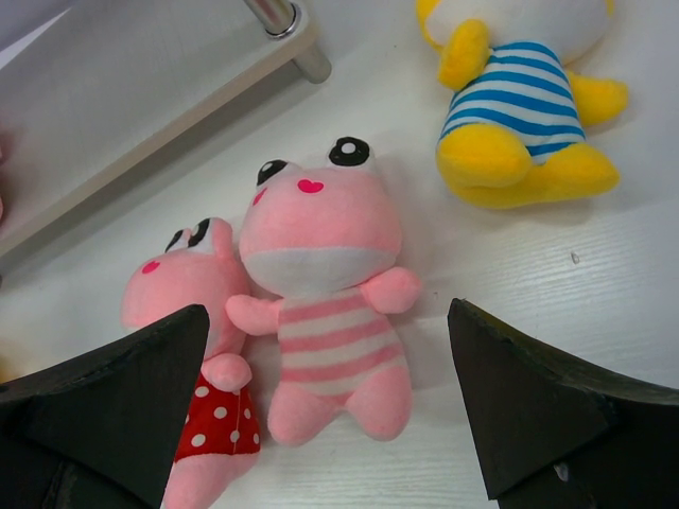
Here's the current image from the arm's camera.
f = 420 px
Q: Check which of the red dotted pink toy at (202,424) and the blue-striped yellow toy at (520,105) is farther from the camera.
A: red dotted pink toy
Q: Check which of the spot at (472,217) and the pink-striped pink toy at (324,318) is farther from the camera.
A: spot at (472,217)
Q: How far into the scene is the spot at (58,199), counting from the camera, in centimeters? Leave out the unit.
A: 37.1
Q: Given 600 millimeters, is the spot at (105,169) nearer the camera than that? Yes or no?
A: Yes.
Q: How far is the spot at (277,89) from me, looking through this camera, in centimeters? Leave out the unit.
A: 38.2
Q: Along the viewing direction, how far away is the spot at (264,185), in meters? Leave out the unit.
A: 0.285
